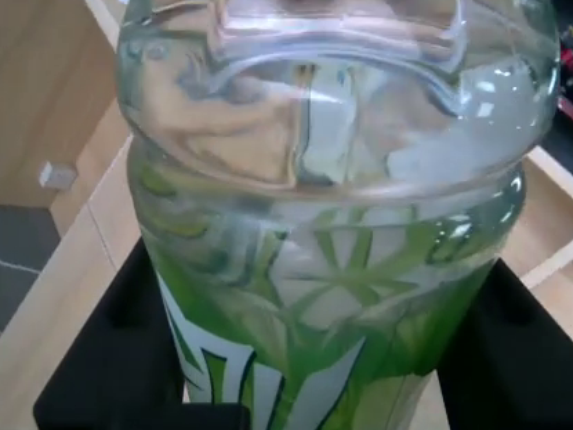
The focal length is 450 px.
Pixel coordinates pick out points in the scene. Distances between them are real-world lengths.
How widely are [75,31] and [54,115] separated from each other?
0.258m

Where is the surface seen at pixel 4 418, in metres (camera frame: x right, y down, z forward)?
(-0.359, 0.259, 0.567)

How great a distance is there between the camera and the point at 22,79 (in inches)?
44.18

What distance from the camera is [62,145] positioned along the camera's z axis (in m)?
1.318

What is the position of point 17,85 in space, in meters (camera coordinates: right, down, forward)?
(-0.688, -0.332, 1.125)

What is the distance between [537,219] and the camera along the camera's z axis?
0.660 meters

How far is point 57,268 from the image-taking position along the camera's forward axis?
1.798 ft

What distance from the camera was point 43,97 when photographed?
1.182 m

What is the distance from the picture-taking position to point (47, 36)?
42.34 inches

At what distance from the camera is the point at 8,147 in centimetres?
123.9

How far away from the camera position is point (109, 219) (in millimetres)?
460

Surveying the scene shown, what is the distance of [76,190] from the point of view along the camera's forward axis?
145.2cm

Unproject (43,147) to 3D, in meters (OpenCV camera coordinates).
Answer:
(-0.708, -0.197, 1.292)
